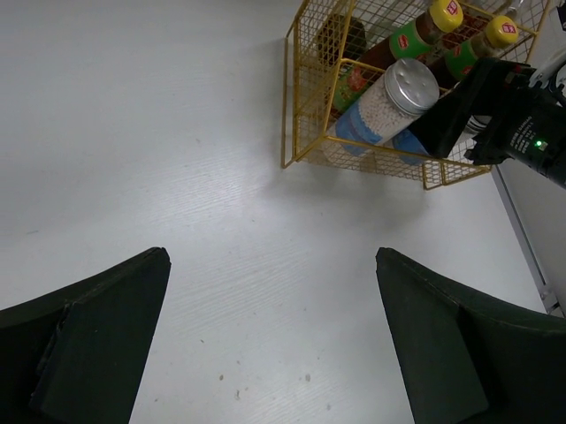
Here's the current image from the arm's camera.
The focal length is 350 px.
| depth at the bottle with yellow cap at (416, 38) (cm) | 34 |
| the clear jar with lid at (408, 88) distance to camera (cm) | 32 |
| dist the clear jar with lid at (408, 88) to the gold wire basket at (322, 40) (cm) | 20 |
